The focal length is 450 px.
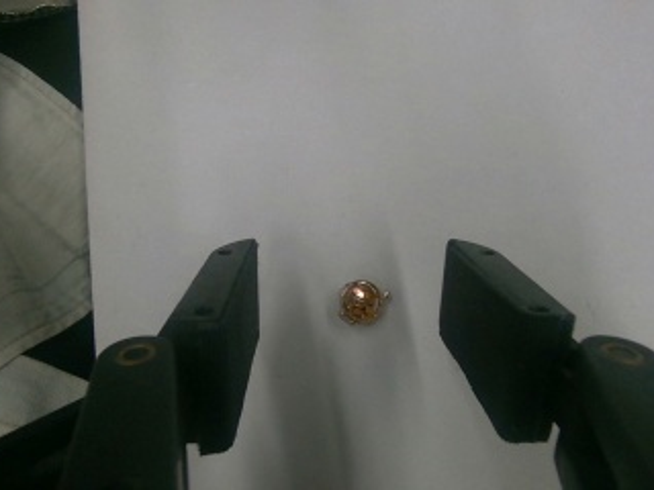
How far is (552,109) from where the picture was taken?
0.138 meters

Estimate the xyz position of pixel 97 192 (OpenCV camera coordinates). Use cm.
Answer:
(-6.8, -1.5, 12.8)

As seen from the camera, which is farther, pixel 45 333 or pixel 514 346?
pixel 45 333

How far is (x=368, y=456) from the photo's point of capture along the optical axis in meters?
0.121

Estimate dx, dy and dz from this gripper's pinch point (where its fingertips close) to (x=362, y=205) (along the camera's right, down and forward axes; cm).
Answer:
(0.7, -1.8, 1.8)

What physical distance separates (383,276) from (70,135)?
0.195 metres

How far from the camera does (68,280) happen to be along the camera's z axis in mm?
207

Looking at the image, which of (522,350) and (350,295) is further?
(350,295)

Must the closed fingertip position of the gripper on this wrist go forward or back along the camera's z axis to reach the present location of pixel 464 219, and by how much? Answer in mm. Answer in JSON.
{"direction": "forward", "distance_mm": 19}

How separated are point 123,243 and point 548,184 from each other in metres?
0.126

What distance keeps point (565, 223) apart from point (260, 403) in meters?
0.102

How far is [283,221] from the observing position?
0.424ft

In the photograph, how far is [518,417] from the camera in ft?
0.226

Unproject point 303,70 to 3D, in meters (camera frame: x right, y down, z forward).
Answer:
(-0.007, -0.054, 0.136)

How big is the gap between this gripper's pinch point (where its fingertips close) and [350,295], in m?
0.014

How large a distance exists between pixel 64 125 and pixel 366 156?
0.184 meters

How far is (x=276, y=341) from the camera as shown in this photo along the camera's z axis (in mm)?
124

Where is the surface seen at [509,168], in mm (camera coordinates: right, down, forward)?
(54, -23, 135)

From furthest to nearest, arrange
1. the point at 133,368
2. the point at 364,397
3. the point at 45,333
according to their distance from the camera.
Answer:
the point at 45,333
the point at 364,397
the point at 133,368

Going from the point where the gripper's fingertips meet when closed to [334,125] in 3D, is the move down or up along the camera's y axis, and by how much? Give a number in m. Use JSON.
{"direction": "up", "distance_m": 0.043}

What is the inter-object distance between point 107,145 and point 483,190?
0.371ft

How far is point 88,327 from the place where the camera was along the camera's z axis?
19.7 centimetres

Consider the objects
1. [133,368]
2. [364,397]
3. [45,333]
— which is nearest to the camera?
[133,368]

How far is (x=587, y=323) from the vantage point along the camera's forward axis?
0.129 m

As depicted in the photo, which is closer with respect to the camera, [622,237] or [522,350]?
[522,350]

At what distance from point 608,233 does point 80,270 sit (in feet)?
0.720

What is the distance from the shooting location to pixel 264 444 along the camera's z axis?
0.120 meters
